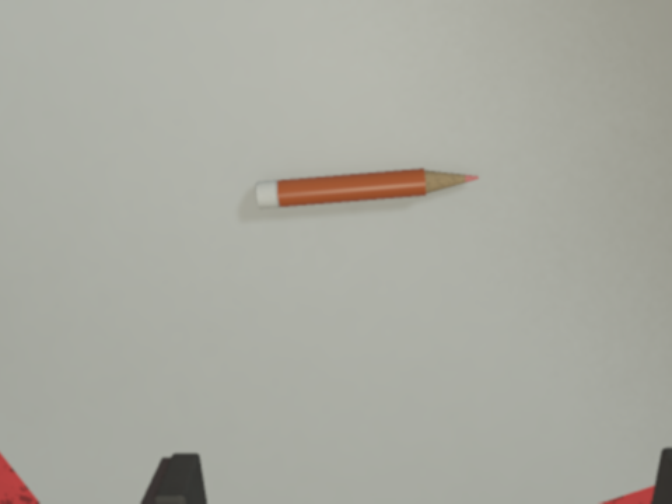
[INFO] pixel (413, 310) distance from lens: 423 mm.
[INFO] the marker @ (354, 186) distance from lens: 379 mm.
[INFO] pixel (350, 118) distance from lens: 380 mm.
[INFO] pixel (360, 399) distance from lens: 450 mm.
